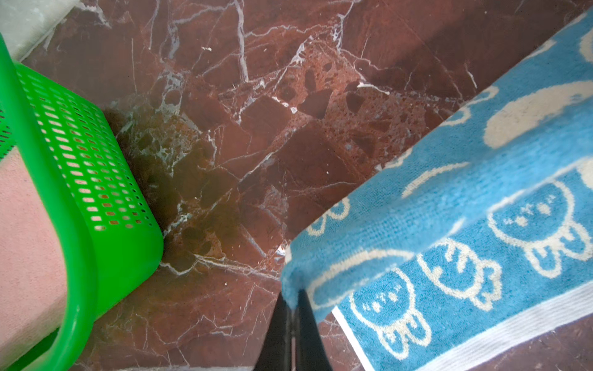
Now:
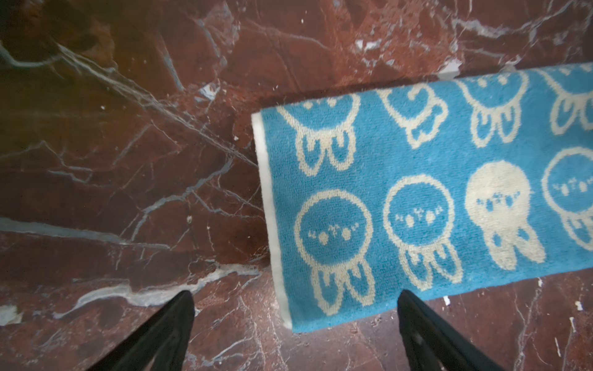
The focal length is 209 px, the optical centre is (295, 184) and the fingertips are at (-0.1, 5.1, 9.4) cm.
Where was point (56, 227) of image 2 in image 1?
[224, 367]
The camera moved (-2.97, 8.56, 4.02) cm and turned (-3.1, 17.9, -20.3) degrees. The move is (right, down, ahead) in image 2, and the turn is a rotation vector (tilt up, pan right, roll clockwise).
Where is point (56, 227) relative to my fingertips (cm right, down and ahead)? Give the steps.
Same point in image 1: (224, 367)
Lens distortion: small, but non-square pixels can throw off triangulation
Depth by eye: about 12.8 cm
Right of the camera = (x - centre x) * depth / focal length = (56 - 295) * 12.8 / 209 = -14.6 cm
Down from the camera = (y - centre y) * depth / focal length = (227 - 184) * 12.8 / 209 = 2.6 cm
From the fingertips = (right, down, depth) - fingertips = (-14.6, 2.6, 12.8) - (-0.1, 5.1, 9.4) = (-14.5, -2.5, 3.4) cm
Between the fingers? no
